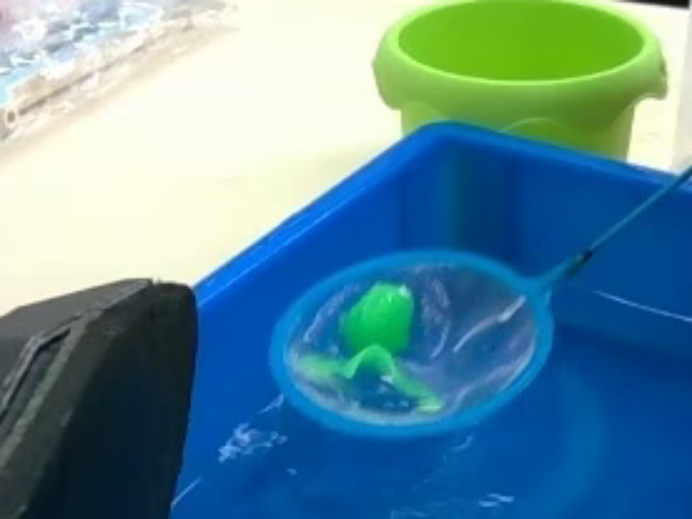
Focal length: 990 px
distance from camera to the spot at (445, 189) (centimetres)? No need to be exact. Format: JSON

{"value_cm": 34}

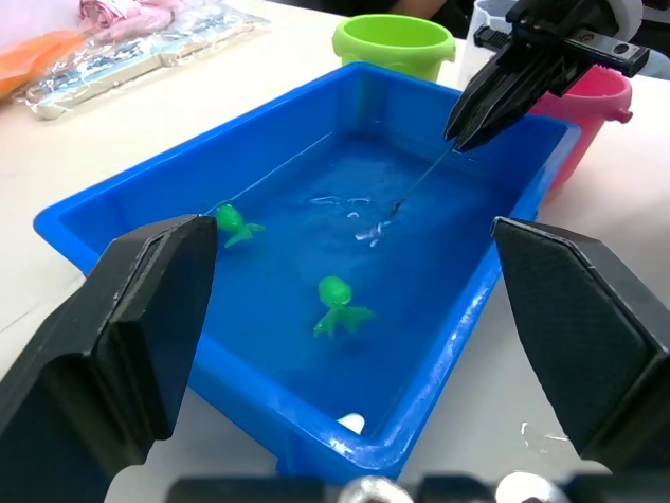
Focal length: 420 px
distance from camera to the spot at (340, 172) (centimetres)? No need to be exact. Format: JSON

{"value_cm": 33}

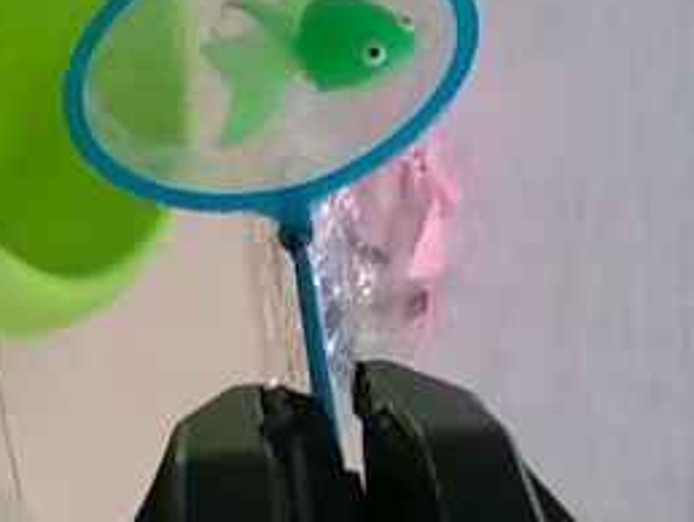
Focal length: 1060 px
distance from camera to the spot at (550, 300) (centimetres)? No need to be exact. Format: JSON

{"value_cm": 64}

